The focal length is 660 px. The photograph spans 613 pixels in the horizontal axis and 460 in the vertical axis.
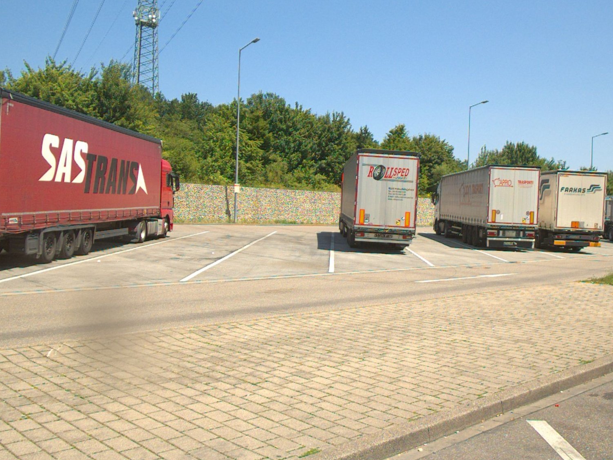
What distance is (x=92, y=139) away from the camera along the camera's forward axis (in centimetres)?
2042

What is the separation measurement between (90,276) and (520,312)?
10.2 m

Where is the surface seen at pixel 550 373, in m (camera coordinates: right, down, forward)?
(2.32, 1.30, 6.15)

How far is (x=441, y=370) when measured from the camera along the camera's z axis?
6306 mm

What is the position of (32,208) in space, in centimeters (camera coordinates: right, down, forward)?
(-682, -50, 1685)

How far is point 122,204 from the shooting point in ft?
77.1

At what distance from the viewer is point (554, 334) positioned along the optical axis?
8.27 m

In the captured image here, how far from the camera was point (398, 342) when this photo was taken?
756cm

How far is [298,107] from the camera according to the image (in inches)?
2354

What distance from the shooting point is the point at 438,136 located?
7372cm

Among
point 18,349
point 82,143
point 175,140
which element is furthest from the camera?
point 175,140

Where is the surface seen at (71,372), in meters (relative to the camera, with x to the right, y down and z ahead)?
(-2.05, 1.18, 5.90)

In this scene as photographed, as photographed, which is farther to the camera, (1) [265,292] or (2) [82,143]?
(2) [82,143]

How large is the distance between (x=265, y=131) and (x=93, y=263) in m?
38.9

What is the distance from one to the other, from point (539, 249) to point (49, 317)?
2821cm

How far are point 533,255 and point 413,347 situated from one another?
77.6 feet

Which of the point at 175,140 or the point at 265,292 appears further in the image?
the point at 175,140

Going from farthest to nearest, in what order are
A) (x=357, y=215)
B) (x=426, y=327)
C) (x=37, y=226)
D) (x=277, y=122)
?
1. (x=277, y=122)
2. (x=357, y=215)
3. (x=37, y=226)
4. (x=426, y=327)

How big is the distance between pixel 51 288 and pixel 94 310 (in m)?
3.87

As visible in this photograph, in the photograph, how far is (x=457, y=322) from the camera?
29.5 ft

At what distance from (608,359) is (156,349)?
476 centimetres

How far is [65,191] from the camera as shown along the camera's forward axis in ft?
61.3

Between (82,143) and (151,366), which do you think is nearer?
(151,366)
